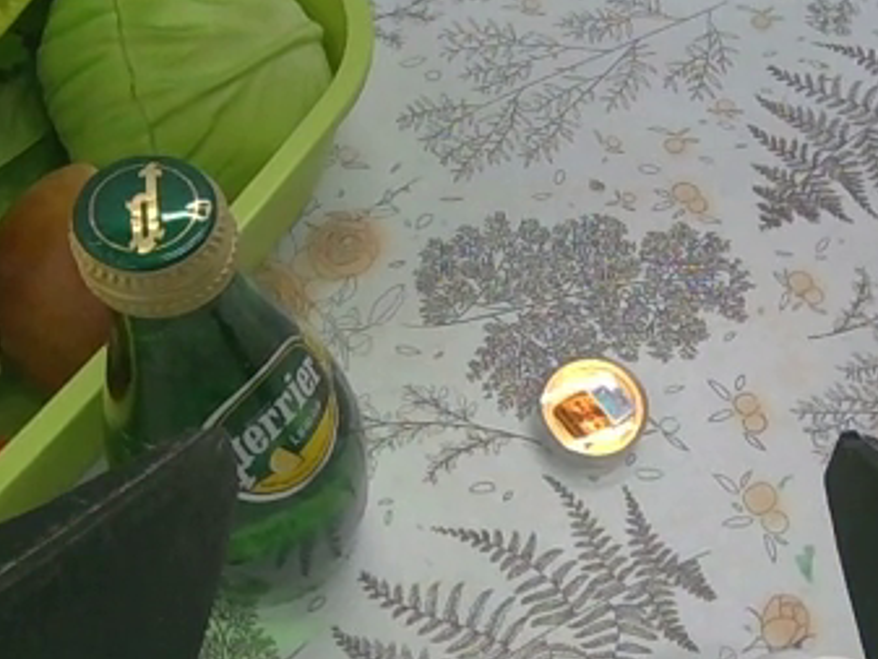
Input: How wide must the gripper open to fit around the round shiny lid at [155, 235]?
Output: I'd put it at 28 mm.
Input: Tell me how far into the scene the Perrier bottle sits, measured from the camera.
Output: It's roughly 207 mm from the lens.
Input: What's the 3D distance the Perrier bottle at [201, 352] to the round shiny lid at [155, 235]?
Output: ~36 mm
